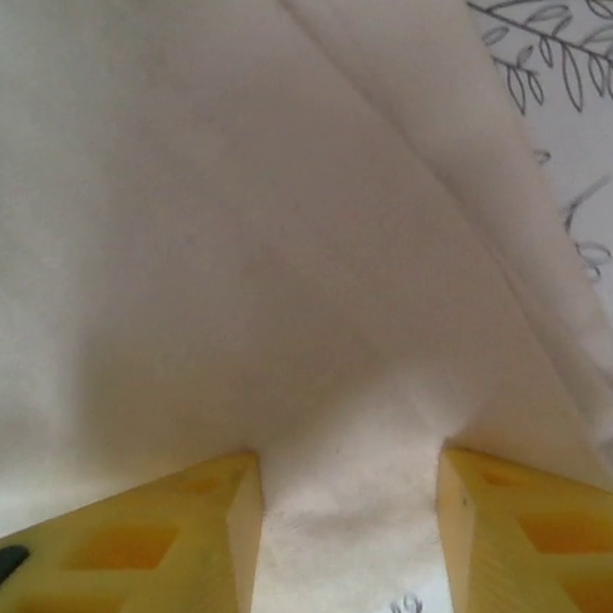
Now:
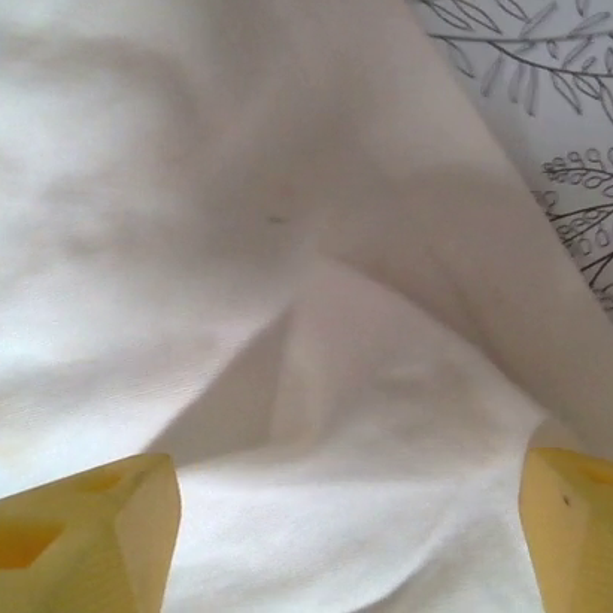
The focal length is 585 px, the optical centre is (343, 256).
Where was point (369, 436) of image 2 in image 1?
hidden
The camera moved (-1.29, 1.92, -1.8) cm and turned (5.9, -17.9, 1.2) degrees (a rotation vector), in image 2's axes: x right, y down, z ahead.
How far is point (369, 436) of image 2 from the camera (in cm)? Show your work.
Match in image 1: hidden, so can't triangulate
Depth ≈ 11.3 cm
